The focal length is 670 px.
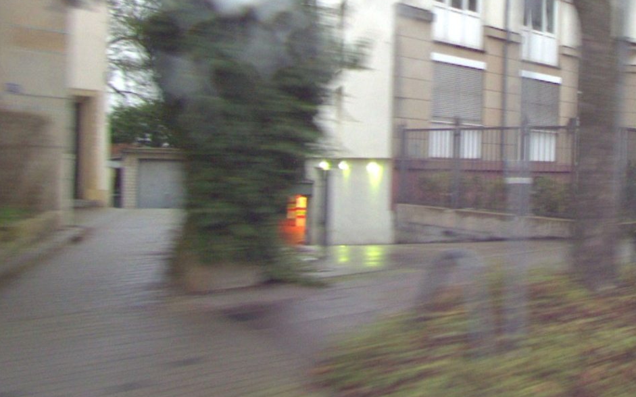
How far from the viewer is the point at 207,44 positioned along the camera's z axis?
622 cm

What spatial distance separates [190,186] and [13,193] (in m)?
5.22

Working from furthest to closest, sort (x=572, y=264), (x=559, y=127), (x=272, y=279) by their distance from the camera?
(x=559, y=127) > (x=272, y=279) > (x=572, y=264)

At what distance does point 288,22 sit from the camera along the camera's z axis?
6496 mm

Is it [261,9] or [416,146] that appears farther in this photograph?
[416,146]

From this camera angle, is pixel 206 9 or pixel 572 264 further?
pixel 206 9

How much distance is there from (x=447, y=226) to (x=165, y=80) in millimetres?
9523

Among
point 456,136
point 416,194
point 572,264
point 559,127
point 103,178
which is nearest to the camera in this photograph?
point 572,264

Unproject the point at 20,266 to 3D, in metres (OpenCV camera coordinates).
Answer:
(-3.50, 0.77, 8.71)

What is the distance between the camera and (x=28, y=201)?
1116cm

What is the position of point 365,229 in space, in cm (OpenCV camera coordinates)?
(146, 88, 1992)

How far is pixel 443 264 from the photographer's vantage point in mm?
8526

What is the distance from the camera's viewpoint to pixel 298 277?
7.25 m

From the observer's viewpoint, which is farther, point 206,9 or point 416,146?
point 416,146

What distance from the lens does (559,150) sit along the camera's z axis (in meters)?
20.4

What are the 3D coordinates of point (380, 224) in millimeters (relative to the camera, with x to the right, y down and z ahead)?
(1710, 670, 17948)

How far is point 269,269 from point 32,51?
22.5 ft

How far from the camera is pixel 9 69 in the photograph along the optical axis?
1137cm

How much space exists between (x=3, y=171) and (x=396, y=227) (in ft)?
29.4

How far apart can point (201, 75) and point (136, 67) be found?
596 millimetres

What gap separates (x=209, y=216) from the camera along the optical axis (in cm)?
652

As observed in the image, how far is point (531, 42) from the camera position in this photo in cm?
402

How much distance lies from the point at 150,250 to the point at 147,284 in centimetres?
248
